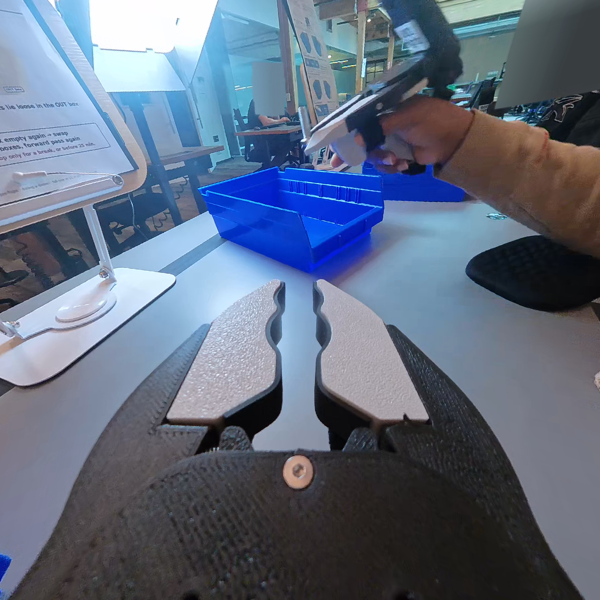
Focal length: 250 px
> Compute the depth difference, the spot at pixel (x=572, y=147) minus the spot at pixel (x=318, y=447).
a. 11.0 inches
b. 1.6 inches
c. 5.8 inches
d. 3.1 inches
d.
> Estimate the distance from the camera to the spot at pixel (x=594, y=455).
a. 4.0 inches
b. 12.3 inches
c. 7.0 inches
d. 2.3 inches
c.
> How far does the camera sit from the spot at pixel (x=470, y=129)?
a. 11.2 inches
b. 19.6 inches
a.
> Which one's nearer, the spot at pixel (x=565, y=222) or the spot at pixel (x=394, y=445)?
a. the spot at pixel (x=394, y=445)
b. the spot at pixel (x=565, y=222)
a.
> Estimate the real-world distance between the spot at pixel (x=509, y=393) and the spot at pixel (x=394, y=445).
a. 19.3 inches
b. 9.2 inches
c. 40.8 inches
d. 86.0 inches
b.
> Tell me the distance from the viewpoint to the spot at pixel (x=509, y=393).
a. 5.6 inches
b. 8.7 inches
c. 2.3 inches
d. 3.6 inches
b.
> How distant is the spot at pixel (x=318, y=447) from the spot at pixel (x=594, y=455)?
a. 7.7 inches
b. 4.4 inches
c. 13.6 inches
a.
